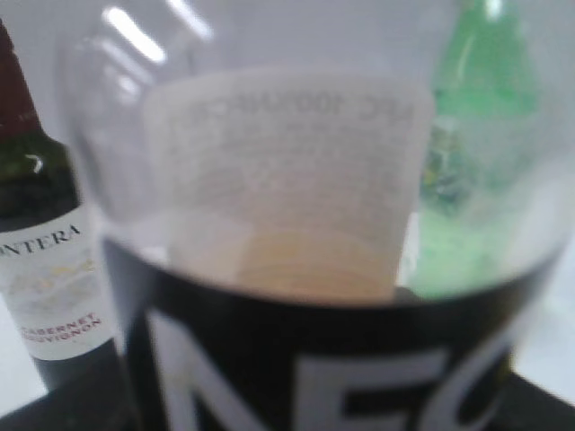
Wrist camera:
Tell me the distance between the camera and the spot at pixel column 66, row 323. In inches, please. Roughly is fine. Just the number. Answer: 9
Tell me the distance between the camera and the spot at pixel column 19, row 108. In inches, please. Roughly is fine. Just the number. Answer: 8
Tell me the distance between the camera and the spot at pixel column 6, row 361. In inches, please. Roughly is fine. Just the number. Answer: 13
